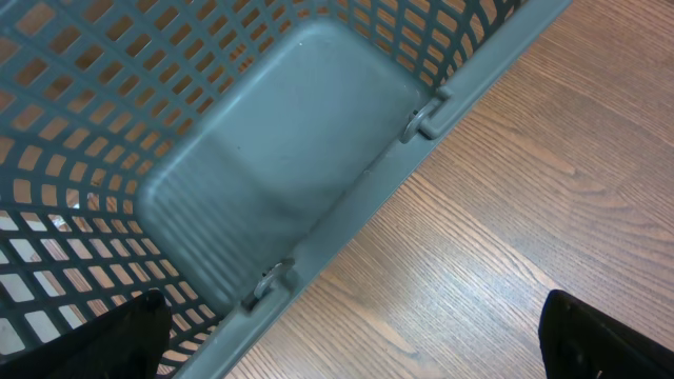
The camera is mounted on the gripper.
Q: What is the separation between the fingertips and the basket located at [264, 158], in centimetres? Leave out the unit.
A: 36.2
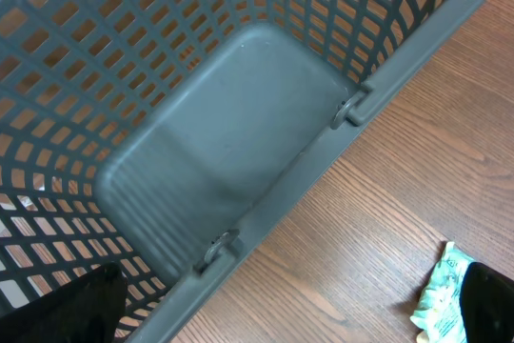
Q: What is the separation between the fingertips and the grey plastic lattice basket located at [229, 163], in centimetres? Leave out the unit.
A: 34.5
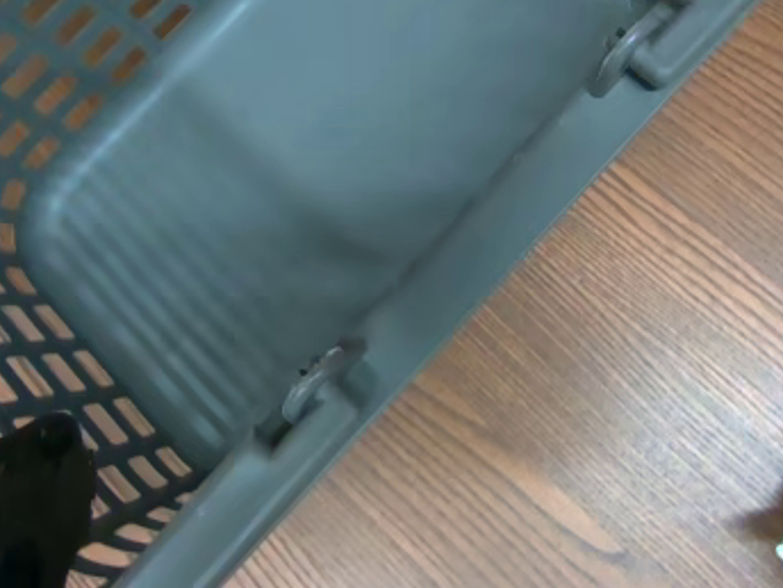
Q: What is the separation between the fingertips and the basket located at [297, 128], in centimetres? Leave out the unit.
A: 36.2
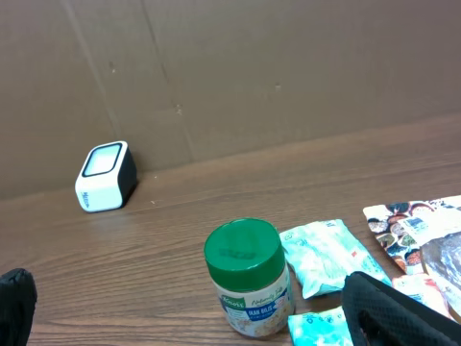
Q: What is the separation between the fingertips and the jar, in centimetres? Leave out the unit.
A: 15.8
